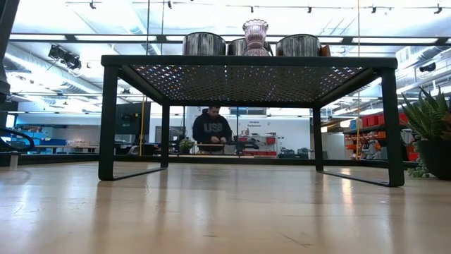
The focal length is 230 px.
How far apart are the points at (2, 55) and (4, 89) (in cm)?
6.1
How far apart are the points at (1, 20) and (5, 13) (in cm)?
1.8
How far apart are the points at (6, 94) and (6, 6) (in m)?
0.15
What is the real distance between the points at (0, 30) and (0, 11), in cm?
3.1
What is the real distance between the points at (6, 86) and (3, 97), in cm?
2.1
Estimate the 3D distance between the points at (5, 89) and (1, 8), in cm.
13.9
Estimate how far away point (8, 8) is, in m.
0.40
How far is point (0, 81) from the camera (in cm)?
40.0
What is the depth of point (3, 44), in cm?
41.0
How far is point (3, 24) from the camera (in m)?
0.40
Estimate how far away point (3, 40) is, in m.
0.41
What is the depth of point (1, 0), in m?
0.40
